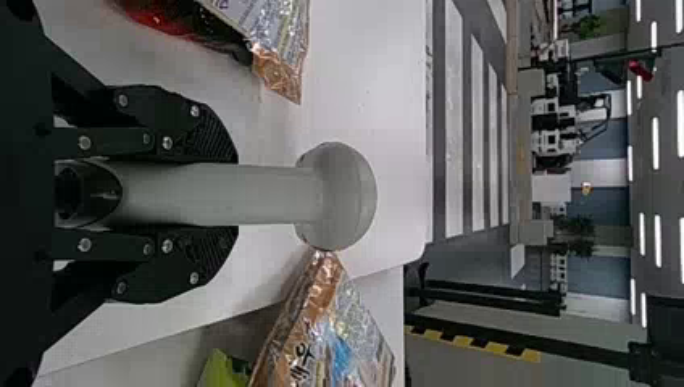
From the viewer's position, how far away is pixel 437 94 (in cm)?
296.5

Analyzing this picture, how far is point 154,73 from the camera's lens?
8.70 inches

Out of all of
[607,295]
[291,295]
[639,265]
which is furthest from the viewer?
[607,295]

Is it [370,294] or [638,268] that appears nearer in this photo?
[370,294]

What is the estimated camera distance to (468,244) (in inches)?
147.65

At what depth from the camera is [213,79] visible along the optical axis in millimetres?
257

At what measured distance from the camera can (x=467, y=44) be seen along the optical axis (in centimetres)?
379.4

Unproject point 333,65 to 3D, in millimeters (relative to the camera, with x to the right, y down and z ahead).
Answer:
(-16, -138, 381)

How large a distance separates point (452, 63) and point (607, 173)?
1296.7cm

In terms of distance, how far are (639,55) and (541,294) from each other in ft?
16.063

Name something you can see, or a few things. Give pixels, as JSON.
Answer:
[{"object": "scanner", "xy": [334, 195]}]

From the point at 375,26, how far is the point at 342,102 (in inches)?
5.52

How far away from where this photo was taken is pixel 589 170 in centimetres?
1335.6

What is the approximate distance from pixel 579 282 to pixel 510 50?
11.139 metres

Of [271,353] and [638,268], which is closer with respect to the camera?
[271,353]

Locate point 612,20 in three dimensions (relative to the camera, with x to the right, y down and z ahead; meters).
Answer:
(9.255, -6.021, 12.151)

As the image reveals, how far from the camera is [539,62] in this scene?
686.6 cm

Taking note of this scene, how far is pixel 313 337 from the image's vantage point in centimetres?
28.1
